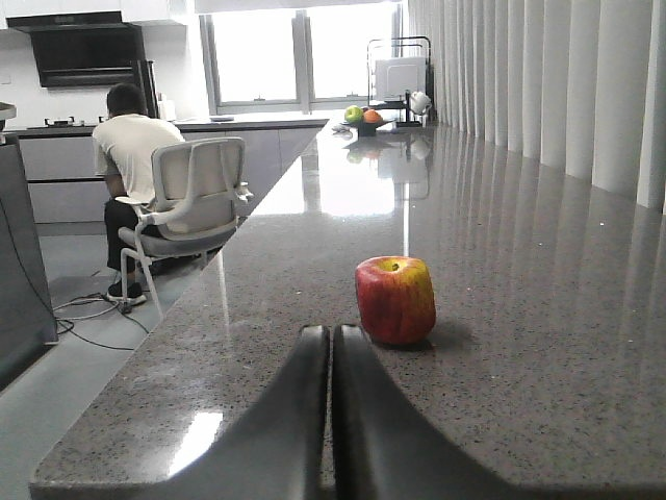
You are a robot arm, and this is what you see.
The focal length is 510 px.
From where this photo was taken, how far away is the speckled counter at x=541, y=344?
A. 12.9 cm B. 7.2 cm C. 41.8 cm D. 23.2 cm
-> C
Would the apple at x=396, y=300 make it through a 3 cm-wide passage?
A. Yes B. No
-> B
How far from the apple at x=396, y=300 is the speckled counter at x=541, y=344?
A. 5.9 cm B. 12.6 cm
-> B
